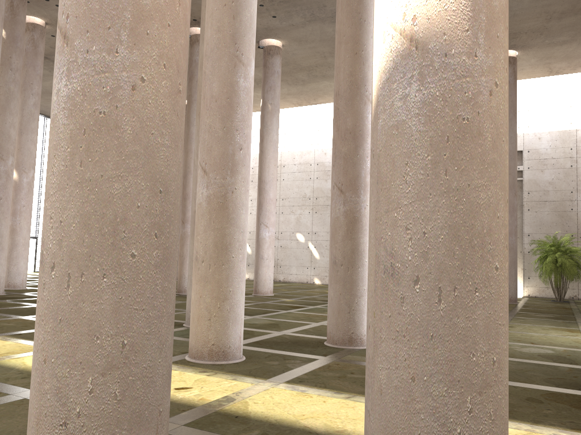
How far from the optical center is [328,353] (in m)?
8.23

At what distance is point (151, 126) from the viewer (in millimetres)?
2899

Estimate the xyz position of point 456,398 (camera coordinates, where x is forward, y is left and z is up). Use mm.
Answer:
(2554, -842, -920)

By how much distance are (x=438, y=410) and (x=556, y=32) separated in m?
20.8

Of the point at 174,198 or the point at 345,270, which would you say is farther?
the point at 345,270

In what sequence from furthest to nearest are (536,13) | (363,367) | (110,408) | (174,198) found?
1. (536,13)
2. (363,367)
3. (174,198)
4. (110,408)

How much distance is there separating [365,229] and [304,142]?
22846 mm

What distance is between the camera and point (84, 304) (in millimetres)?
2705

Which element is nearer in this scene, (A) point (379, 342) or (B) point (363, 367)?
(A) point (379, 342)

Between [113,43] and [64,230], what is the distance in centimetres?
108

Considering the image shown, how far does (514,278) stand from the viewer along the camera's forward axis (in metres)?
20.4

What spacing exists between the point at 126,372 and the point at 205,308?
177 inches

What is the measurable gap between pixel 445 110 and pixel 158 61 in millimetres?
1654

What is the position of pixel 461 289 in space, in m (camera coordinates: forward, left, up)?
(2.60, -0.88, -0.37)

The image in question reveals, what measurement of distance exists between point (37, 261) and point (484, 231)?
3537 centimetres

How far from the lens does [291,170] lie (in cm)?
3153

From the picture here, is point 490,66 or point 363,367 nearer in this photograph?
point 490,66

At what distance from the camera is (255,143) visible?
1298 inches

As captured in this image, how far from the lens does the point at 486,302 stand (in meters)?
2.63

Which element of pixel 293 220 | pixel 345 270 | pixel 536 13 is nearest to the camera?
pixel 345 270

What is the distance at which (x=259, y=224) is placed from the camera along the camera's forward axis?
66.6 ft

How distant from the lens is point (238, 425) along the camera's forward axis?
457 cm

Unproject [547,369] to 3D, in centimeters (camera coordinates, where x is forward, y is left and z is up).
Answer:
(752, -384, -228)
